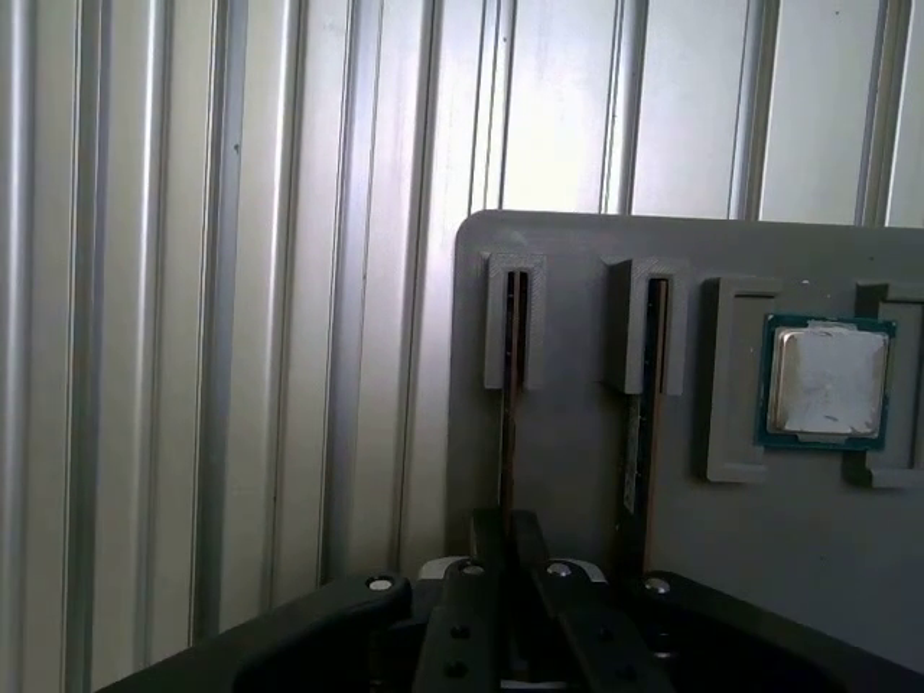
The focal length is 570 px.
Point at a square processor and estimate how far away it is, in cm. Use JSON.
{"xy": [826, 367], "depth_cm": 15.5}
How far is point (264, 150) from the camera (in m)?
0.168
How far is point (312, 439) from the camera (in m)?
0.174
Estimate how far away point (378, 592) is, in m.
0.102
